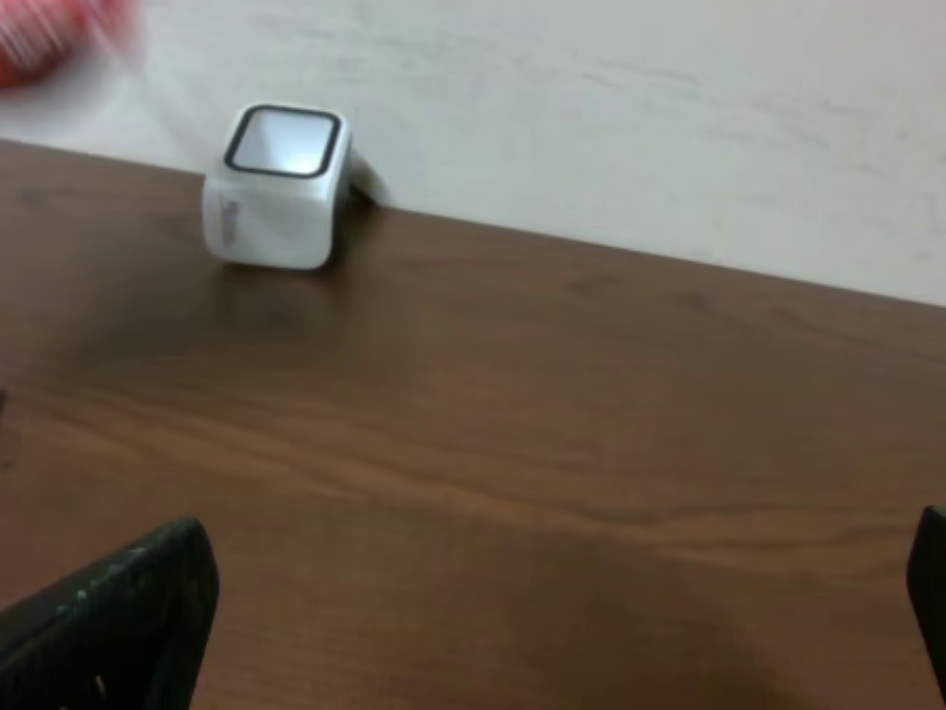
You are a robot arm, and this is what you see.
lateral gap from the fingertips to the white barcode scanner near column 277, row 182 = Left 7 inches.
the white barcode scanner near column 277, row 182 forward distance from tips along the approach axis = 15 inches.
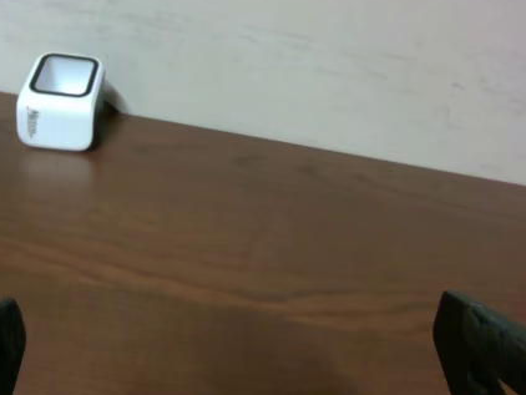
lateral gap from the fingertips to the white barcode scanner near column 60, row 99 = Left 7 inches.
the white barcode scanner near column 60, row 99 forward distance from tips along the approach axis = 15 inches.
